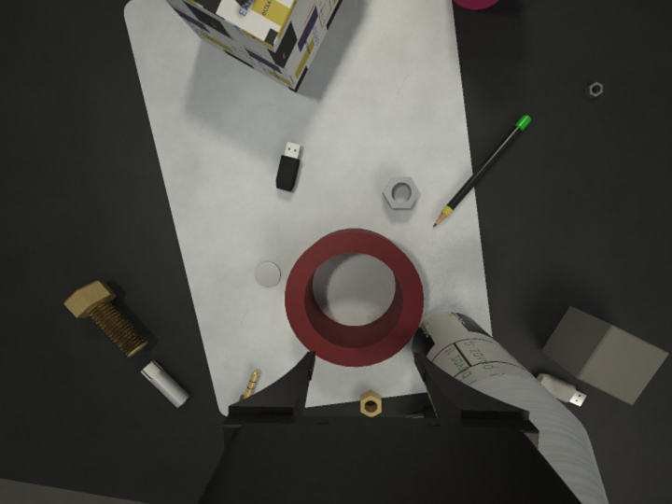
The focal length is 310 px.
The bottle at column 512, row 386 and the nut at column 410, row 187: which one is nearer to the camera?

bottle

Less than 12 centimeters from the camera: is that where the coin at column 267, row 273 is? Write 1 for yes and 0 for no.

0

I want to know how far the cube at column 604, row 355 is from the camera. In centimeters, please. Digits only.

23.6

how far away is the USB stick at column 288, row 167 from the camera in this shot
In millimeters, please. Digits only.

268

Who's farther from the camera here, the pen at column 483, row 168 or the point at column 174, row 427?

point at column 174, row 427

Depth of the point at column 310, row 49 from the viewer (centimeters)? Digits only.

24.8

